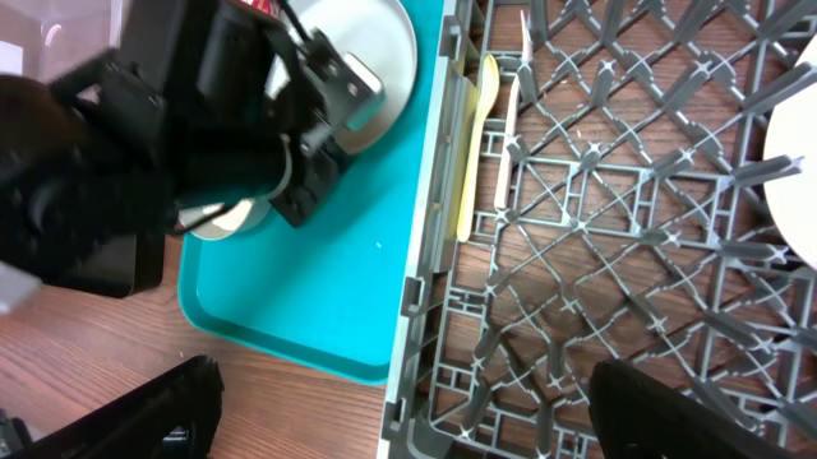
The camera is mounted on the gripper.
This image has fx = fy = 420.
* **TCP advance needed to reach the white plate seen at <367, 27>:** 39.3 centimeters.
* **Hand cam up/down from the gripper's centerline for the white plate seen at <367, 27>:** Up.
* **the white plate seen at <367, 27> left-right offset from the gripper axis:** Left 4.1 centimeters.
